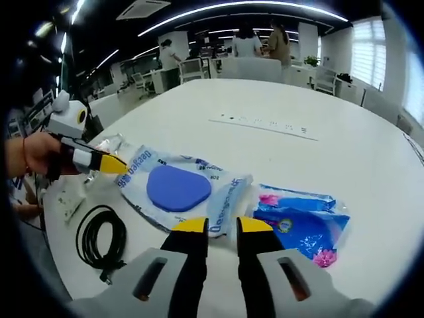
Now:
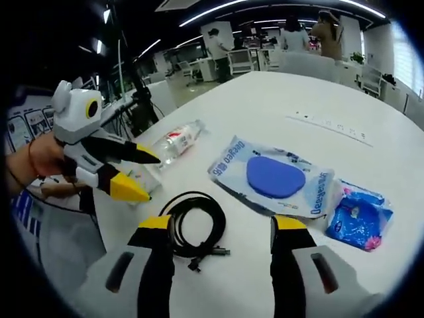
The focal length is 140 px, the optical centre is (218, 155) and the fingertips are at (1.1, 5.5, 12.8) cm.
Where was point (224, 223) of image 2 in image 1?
[124, 237]
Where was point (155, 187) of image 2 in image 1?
[80, 203]
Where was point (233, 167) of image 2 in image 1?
[136, 179]
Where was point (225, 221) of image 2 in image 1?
[126, 235]
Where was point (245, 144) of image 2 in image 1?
[152, 153]
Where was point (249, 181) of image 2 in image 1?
[148, 193]
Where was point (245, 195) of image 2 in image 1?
[140, 208]
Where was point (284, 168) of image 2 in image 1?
[188, 177]
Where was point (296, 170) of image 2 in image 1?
[201, 178]
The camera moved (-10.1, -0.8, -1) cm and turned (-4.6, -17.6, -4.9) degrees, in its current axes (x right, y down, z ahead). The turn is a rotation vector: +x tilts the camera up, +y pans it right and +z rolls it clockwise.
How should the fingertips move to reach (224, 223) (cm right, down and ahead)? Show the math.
Same point in image 1: (124, 237)
Lens distortion: too large to triangulate
Depth by eye ≈ 18.6 cm
Right of the camera ≈ 0.8 cm
Down from the camera ≈ 9.9 cm
Offset = (right, down, depth) - fingertips = (0.8, 9.9, 18.6) - (1.1, 5.5, 12.8) = (-0.3, 4.4, 5.8) cm
Would closing now pinch that exact spot? no
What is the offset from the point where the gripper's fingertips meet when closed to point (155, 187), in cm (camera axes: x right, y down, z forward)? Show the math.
Same point in image 1: (80, 203)
Lens distortion: too large to triangulate
Depth by eye ≈ 27.8 cm
Right of the camera ≈ -13.9 cm
Down from the camera ≈ 7.1 cm
Offset = (right, down, depth) - fingertips = (-13.9, 7.1, 27.8) - (1.1, 5.5, 12.8) = (-15.0, 1.6, 15.0) cm
Would closing now pinch that exact spot? no
